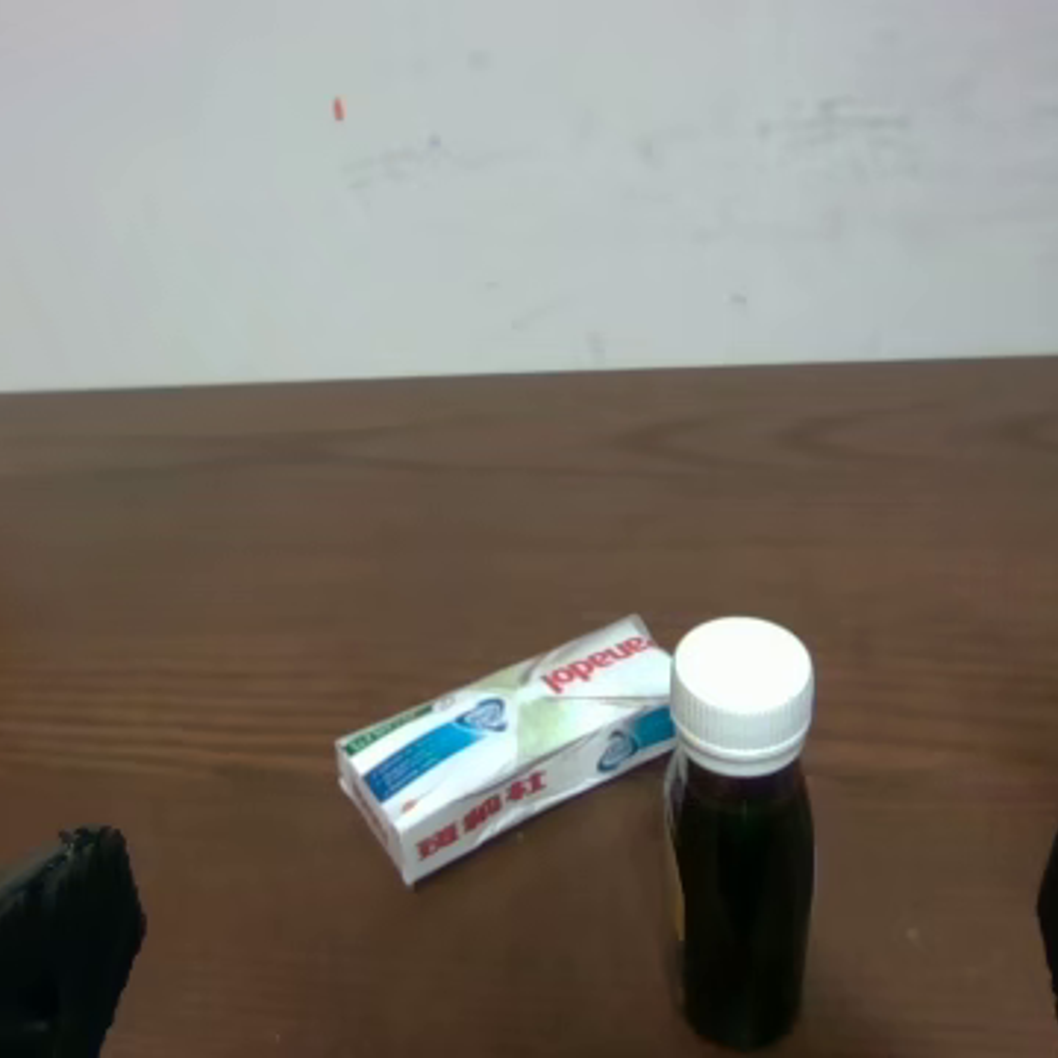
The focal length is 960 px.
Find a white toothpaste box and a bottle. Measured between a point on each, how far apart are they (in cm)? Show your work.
White toothpaste box: at (462, 765), depth ~ 28.9 cm
Bottle: at (739, 818), depth ~ 20.2 cm
Difference across the image ~ 6.9 cm
Depth difference = 28.9 - 20.2 = 8.7 cm
Straight-line distance = sqrt(difference across the image**2 + depth difference**2) = sqrt(6.9**2 + 8.7**2) = 11.1 cm
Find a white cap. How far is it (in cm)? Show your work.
Pixel: (745, 665)
Edge pixels: (742, 618), (742, 774)
Span in pixels = 774 - 618 = 156 px
Real span ~ 3.3 cm
Depth = focal length * real span / span in pixels = 960 * 3.3 / 156 = 20.3 cm
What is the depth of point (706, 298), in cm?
59.2
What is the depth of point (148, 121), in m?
0.57
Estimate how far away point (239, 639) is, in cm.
41.0
